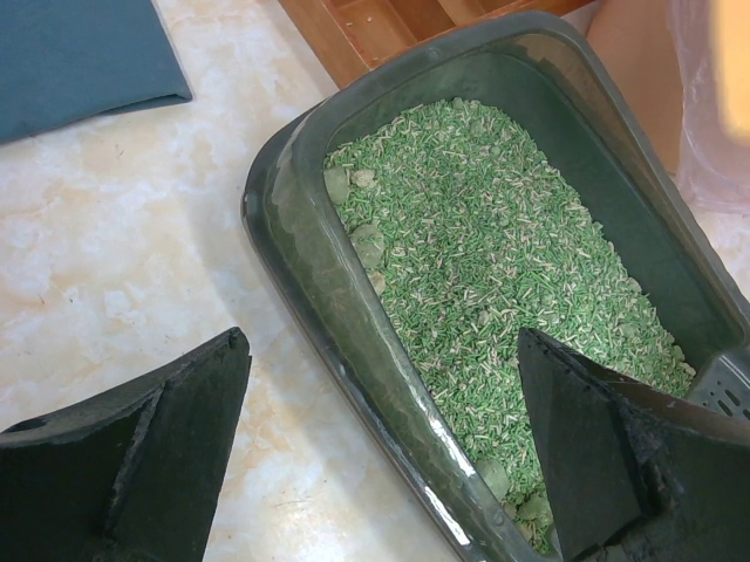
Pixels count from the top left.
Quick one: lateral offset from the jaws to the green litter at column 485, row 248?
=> Right by 70 mm.
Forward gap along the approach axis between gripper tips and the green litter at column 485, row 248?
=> 142 mm.
